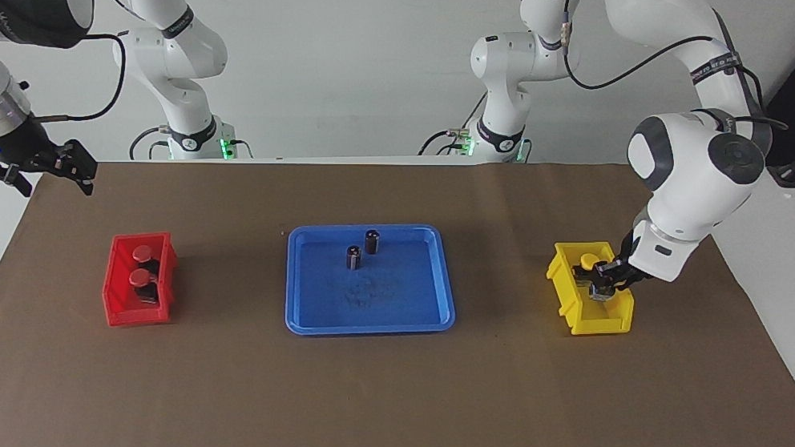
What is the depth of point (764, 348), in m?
0.972
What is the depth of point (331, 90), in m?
1.804
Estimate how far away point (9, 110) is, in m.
0.580
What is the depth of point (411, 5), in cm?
155.3
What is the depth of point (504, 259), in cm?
107.7
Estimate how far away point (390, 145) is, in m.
2.032
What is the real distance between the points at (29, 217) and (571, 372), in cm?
120.0
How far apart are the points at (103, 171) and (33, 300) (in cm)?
37.0
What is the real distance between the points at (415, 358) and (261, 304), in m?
0.326
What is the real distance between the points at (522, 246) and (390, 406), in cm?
48.0
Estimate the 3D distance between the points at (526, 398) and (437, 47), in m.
1.255
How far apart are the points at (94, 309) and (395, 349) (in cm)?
60.6
